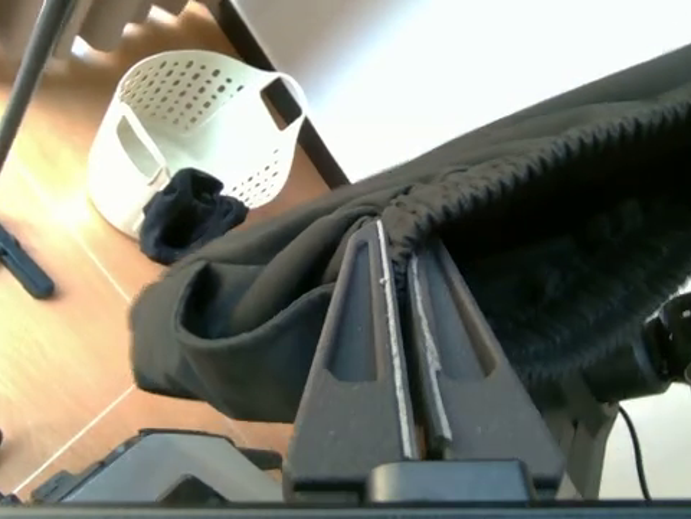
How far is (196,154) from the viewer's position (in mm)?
1241

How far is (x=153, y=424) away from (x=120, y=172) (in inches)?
21.01

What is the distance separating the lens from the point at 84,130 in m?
1.137

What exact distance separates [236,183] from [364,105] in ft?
1.584

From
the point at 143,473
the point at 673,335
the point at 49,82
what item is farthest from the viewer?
the point at 49,82

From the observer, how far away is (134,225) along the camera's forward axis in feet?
3.343

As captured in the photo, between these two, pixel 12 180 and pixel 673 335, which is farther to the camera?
pixel 12 180

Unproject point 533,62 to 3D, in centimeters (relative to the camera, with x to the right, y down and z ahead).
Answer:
(45.8, -48.0, 112.6)

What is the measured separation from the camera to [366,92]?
138.2 cm

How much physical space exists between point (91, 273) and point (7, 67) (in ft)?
1.644

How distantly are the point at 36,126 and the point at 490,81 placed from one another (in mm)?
1090

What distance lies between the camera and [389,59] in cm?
129.6

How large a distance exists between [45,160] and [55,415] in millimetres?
554

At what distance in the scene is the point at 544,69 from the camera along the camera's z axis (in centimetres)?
112.2

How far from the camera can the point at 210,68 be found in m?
1.068

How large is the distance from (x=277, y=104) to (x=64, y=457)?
1.102 metres

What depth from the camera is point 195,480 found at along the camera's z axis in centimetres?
80.7

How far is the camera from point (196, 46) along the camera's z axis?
1.458 metres

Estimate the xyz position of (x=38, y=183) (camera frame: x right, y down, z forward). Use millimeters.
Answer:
(-668, -164, 1029)

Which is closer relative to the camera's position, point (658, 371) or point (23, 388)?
point (658, 371)

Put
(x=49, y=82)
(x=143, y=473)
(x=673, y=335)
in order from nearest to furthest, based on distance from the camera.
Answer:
(x=673, y=335) → (x=143, y=473) → (x=49, y=82)

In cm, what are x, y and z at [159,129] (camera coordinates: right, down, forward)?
(-47.5, -33.3, 120.5)
